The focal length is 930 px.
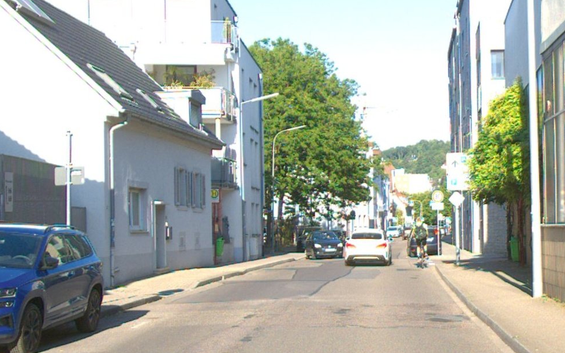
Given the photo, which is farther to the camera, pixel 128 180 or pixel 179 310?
pixel 128 180

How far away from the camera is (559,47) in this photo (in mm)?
16697

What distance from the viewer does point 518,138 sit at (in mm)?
24477

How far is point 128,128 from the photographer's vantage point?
1092 inches

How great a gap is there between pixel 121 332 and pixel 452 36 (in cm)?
5230

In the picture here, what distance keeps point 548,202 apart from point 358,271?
50.1ft

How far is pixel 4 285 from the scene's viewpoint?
486 inches

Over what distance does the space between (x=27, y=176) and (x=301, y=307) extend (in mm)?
7284

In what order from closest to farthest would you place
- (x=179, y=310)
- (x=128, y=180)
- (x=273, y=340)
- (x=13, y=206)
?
1. (x=273, y=340)
2. (x=179, y=310)
3. (x=13, y=206)
4. (x=128, y=180)

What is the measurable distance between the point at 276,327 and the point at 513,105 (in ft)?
56.6

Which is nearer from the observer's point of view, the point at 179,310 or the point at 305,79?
the point at 179,310

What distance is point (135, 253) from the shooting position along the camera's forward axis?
2822 cm

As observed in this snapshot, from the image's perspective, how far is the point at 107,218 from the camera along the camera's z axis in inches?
1024

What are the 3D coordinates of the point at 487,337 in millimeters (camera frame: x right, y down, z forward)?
(2961, 2224, 13207)

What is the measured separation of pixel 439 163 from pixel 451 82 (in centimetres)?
3871

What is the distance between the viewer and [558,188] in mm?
16849

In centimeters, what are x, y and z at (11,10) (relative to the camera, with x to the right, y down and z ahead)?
(-742, -436, 2710)

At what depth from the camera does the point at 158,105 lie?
110 feet

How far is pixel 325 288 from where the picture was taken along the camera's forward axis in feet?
78.8

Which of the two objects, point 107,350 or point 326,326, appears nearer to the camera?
point 107,350

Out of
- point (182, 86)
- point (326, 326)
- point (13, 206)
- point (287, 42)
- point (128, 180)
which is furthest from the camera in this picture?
point (287, 42)

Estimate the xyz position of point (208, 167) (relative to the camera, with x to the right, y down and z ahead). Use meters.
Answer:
(-2.93, -0.32, 37.98)

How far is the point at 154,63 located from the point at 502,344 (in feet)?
100
